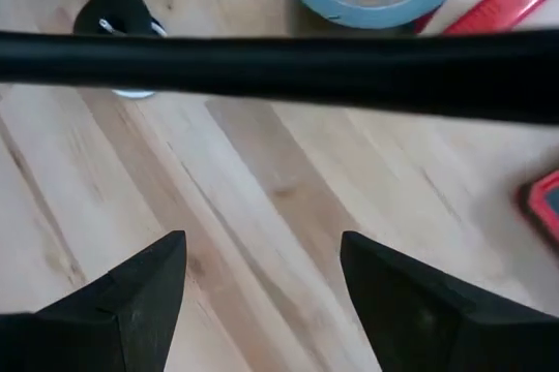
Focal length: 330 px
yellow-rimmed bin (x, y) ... not in this picture
